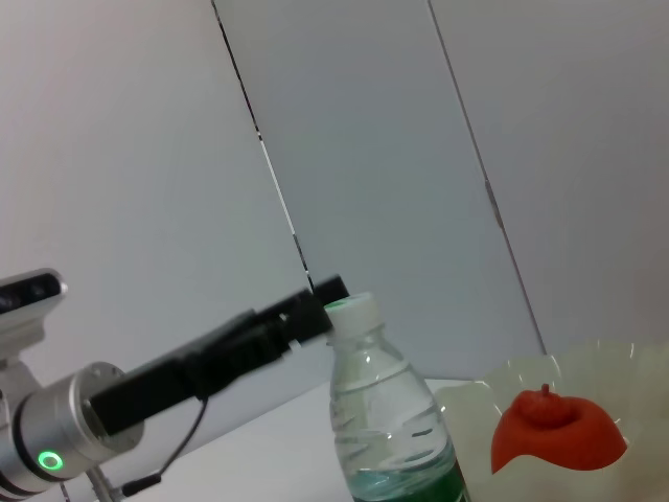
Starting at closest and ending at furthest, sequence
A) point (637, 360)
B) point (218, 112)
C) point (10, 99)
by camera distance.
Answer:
point (637, 360) → point (10, 99) → point (218, 112)

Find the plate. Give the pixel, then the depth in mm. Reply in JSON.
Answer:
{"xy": [631, 366], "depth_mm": 494}

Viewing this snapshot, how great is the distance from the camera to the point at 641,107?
476mm

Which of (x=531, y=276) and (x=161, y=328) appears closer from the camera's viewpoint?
(x=531, y=276)

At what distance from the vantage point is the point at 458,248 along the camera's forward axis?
26.93 inches

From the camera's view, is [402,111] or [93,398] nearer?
[93,398]

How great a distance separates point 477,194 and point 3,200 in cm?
55.4

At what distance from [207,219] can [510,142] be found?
18.31 inches

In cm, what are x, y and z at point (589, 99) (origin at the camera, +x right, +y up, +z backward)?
(19.7, 12.2, -50.9)

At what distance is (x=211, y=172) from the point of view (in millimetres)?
906

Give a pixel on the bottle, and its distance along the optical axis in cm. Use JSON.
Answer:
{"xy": [387, 419], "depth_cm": 31.9}

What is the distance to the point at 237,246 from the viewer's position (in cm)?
91.2

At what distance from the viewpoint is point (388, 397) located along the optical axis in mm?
321

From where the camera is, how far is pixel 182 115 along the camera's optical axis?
0.894 metres

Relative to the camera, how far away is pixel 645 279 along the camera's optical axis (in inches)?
20.41

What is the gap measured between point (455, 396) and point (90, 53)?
0.647 metres

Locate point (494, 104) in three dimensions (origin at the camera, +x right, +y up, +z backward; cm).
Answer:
(14.1, 13.7, -58.6)

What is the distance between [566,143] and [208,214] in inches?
20.48

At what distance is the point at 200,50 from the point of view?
924mm
